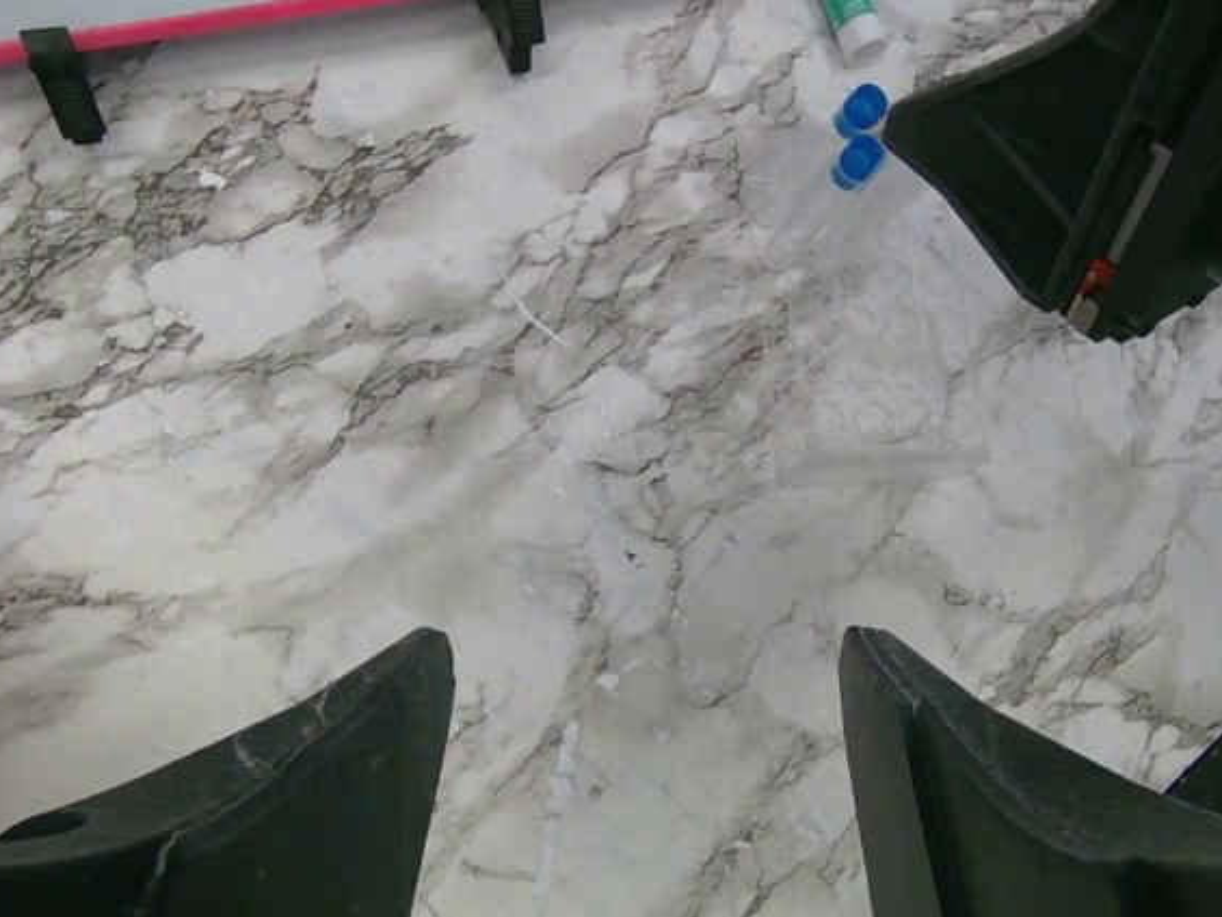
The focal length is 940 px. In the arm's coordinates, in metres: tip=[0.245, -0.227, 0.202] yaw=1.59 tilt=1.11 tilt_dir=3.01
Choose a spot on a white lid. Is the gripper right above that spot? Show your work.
White lid: pixel (861, 42)
Going straight down, the gripper lands at: (507, 697)
Gap right in the picture ≈ 0.135 m
Gap up in the picture ≈ 0.277 m
Picture right, in the arm's axes = (cos(yaw), sin(yaw)) = (cos(1.59), sin(1.59)) = (-0.019, 1.000)
Picture up, in the arm's axes = (-sin(yaw), cos(yaw)) = (-1.000, -0.019)
Move = gap right * picture right + gap up * picture up = 0.135 * (-0.019, 1.000) + 0.277 * (-1.000, -0.019) = (-0.280, 0.130) m
Goal = tip + move = (0.245, -0.227) + (-0.280, 0.130) = (-0.035, -0.097) m
Length of the move = sqrt((-0.280)^2 + 0.130^2) = 0.309 m
Lined up (within 0.02 m)? 0.309 >= 0.02, so no
